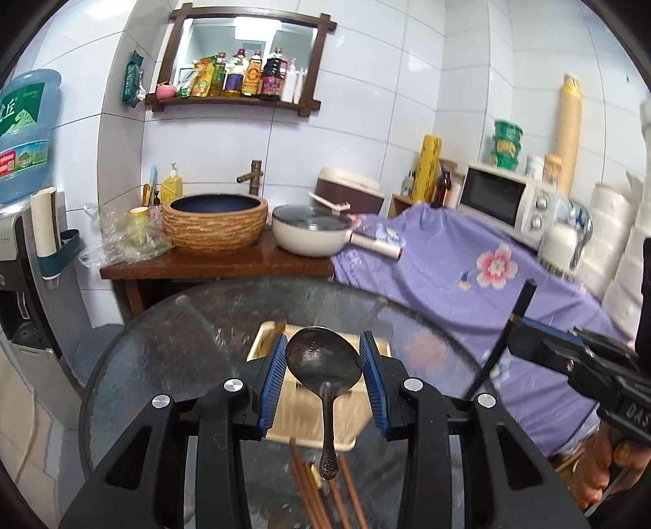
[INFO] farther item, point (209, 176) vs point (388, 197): point (388, 197)
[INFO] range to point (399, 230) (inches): 40.4
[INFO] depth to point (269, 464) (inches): 9.7
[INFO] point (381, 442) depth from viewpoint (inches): 11.7
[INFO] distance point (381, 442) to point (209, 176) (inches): 44.0
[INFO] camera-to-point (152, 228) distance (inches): 27.0
